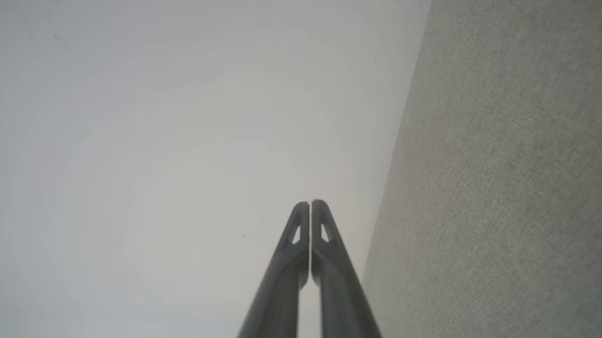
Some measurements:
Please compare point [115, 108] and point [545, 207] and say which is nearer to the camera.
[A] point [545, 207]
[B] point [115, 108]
[A] point [545, 207]
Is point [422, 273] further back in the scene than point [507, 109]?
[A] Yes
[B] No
[A] Yes
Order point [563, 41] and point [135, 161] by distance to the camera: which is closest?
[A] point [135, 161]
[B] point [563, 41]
[B] point [563, 41]
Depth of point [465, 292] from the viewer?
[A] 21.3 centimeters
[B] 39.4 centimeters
[A] 21.3 centimeters
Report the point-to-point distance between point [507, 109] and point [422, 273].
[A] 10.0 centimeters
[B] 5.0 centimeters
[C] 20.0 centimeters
[C] 20.0 centimeters
